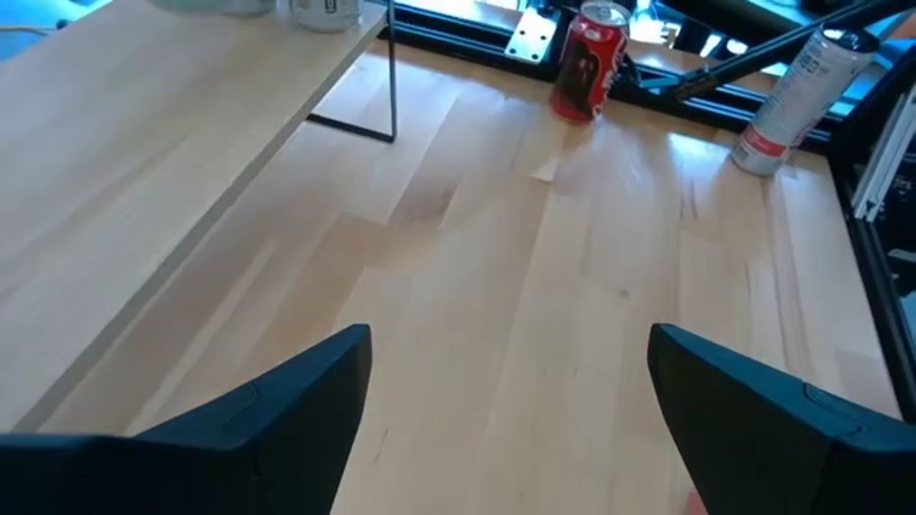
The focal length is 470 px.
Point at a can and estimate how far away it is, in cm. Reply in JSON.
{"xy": [598, 27], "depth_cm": 47.6}
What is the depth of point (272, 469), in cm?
6.6
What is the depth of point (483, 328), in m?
0.389
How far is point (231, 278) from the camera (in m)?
0.393
